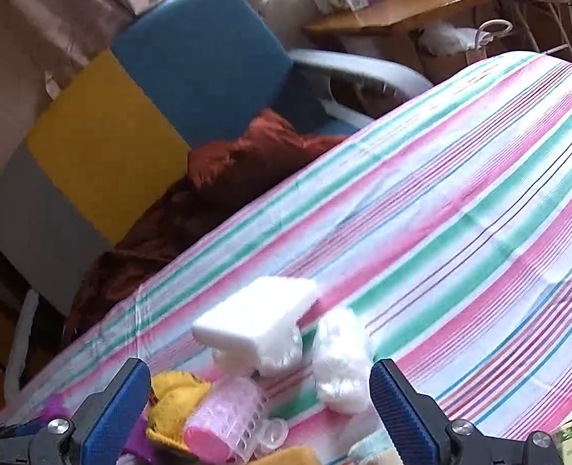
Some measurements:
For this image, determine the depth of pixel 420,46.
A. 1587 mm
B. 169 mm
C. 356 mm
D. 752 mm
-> D
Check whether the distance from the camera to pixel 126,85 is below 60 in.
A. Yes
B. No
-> A
